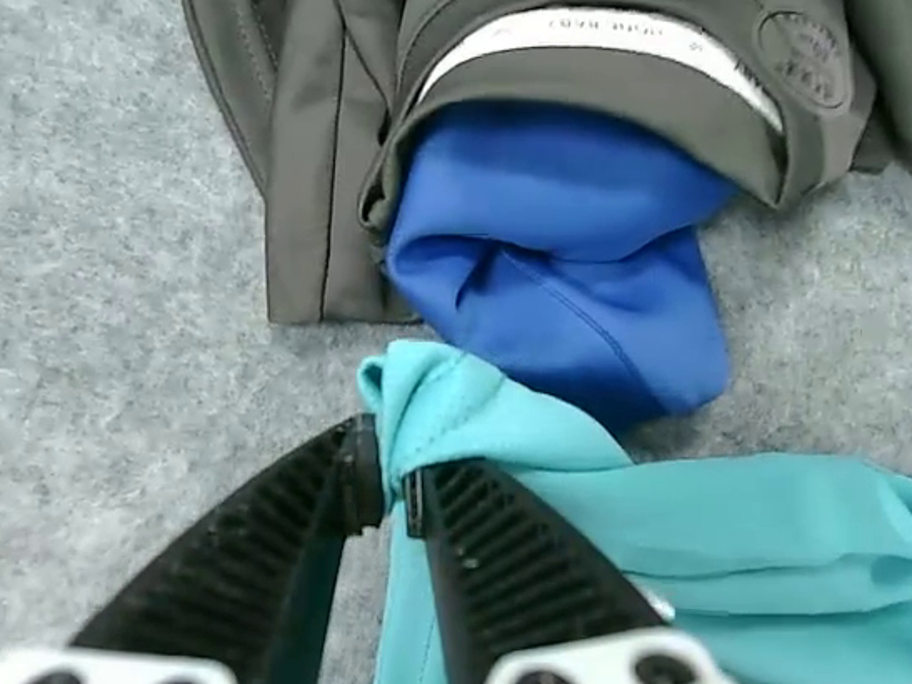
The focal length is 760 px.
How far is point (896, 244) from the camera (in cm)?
24.3
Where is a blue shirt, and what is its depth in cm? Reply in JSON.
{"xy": [569, 249], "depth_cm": 19.3}
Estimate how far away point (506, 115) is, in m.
0.184
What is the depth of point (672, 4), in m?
0.180
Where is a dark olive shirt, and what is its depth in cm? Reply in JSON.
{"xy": [569, 14], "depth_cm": 18.0}
